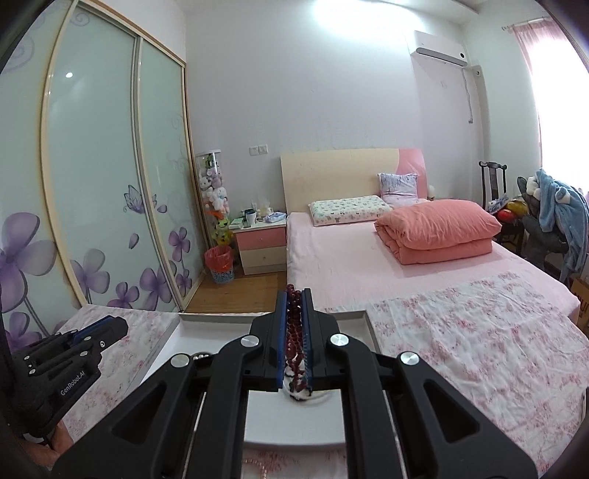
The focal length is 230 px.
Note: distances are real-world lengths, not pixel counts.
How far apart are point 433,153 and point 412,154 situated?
340 mm

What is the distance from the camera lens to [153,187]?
1399 mm

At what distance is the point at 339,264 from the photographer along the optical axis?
1196 millimetres

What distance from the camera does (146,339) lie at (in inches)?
13.25

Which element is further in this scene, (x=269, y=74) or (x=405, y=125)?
(x=405, y=125)

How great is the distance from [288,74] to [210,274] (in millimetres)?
2163

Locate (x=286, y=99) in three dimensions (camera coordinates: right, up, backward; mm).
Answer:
(-77, 1353, -1903)

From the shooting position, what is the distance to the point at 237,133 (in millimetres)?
2005

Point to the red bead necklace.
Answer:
[294,331]

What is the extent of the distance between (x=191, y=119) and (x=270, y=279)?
179.4 centimetres

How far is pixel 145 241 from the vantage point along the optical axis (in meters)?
1.298

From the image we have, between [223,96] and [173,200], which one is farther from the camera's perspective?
[223,96]

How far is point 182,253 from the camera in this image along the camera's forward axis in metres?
1.774

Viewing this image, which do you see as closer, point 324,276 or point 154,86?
point 324,276

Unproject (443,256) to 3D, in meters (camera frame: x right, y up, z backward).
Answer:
(0.796, -0.090, -1.019)

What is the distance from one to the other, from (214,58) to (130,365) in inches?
102.67

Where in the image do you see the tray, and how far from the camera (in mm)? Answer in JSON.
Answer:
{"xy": [367, 328], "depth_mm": 312}

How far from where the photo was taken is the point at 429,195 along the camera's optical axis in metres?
2.095

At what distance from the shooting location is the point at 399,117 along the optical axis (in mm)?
1948
